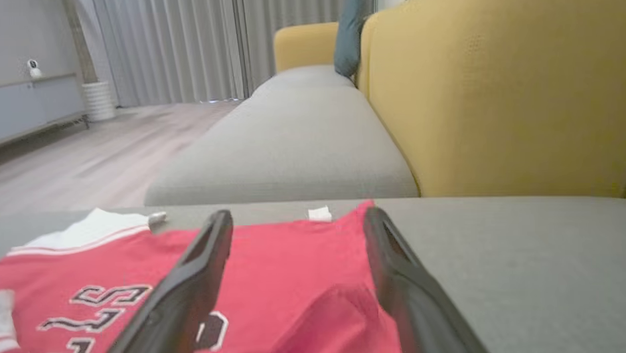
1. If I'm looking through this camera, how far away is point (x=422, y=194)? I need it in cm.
64.6
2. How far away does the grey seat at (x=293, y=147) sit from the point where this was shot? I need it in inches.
27.8
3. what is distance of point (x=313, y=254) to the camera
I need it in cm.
30.9
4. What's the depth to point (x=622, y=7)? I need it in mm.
439
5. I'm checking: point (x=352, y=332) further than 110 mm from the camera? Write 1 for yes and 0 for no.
1
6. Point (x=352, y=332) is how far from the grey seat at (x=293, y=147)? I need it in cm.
52.6
